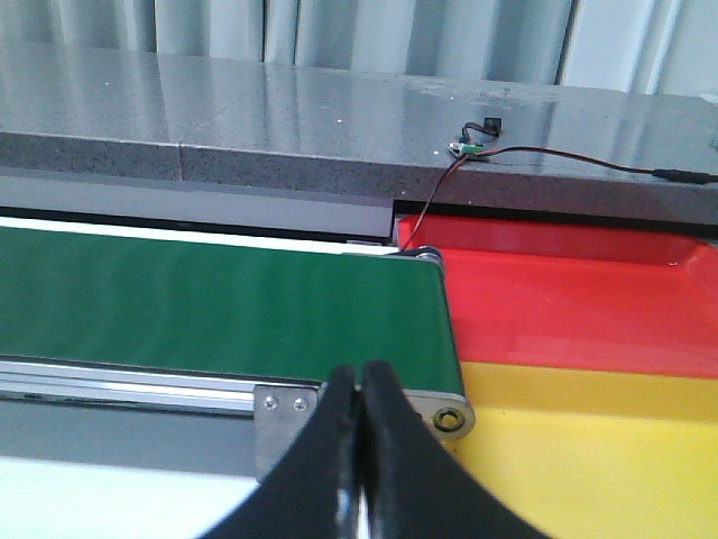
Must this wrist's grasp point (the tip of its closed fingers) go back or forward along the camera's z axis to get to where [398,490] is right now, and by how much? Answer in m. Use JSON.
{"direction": "back", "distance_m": 0.047}

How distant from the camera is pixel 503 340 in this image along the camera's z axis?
45.2 cm

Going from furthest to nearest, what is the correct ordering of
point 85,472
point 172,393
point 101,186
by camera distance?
1. point 101,186
2. point 85,472
3. point 172,393

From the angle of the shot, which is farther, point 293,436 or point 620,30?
point 620,30

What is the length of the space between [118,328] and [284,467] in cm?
27.4

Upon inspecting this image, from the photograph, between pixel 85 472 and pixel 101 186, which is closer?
pixel 85 472

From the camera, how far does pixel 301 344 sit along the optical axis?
1.039 ft

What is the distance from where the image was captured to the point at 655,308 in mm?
517

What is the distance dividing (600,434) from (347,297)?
18.7cm

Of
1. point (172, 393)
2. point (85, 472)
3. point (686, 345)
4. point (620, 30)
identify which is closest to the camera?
point (172, 393)

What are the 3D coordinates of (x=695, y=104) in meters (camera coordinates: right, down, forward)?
(0.634, -0.282, 1.040)

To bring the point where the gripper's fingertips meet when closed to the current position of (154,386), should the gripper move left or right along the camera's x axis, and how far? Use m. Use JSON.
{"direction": "left", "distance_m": 0.108}

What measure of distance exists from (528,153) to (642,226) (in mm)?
142

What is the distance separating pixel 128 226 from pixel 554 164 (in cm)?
46.9

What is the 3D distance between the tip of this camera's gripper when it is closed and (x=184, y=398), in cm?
20.4

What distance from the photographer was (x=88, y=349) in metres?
0.300

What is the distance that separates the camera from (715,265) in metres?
0.553

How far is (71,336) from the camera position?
0.310 m

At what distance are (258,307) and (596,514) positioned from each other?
22.6 centimetres

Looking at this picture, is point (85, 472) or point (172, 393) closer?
point (172, 393)

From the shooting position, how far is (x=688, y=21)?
107.9 cm

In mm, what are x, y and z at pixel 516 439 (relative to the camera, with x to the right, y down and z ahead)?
(102, 116, 352)

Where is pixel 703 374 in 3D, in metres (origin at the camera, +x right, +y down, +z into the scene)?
(0.234, 0.079, 0.375)

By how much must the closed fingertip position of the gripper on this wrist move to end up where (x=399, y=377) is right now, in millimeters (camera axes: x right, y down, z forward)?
(21, 33, 179)

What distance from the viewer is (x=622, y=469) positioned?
1.103ft

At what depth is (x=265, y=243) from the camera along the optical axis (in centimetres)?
59.4

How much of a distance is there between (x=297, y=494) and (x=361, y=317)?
0.906 feet
